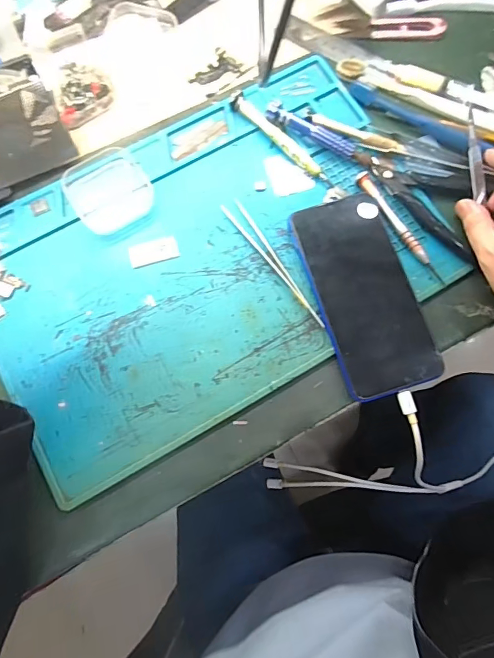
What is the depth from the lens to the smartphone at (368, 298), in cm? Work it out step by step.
Edge pixels: (333, 201), (400, 391)
Physical size parallel to the image plane ≈ 16.3 cm
Size in pixels = √((400 − 333)² + (391 − 201)²) = 201 px
Focal length ≈ 430 px
Depth = focal length × physical size / size in pixels = 430 × 16.3 / 201 = 34.9 cm
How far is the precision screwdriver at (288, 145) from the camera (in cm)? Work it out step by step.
Edge pixels: (234, 99), (331, 185)
Physical size parallel to the image plane ≈ 11.3 cm
Size in pixels = √((331 − 234)² + (185 − 99)²) = 130 px
Depth = focal length × physical size / size in pixels = 430 × 11.3 / 130 = 37.4 cm
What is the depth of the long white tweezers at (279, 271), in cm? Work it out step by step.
Edge pixels: (224, 205), (323, 329)
Physical size parallel to the image plane ≈ 13.1 cm
Size in pixels = √((323 − 224)² + (329 − 205)²) = 159 px
Depth = focal length × physical size / size in pixels = 430 × 13.1 / 159 = 35.4 cm
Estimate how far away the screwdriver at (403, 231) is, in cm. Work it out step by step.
Edge pixels: (360, 172), (442, 284)
Physical size parallel to the image plane ≈ 11.7 cm
Size in pixels = √((442 − 360)² + (284 − 172)²) = 139 px
Depth = focal length × physical size / size in pixels = 430 × 11.7 / 139 = 36.2 cm
